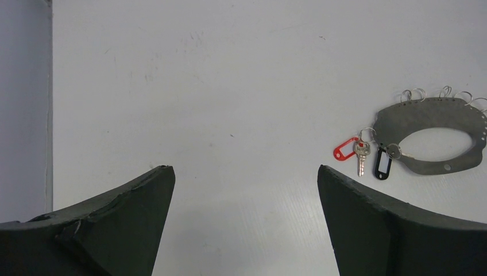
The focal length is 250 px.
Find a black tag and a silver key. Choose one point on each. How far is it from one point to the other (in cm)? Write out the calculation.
Black tag: pixel (382, 161), depth ≈ 36.1 cm
Silver key: pixel (360, 146), depth ≈ 37.1 cm
Offset in the image plane ≈ 3.5 cm
Depth offset = 37.1 - 36.1 = 1.0 cm
Distance = sqrt(offset in the image plane^2 + depth offset^2) = sqrt(3.5^2 + 1.0^2) = 3.6 cm
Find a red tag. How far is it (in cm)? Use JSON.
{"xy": [344, 152], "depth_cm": 37.1}
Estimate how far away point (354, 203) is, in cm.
9.7
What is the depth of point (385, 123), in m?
0.374
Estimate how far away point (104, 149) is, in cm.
41.1
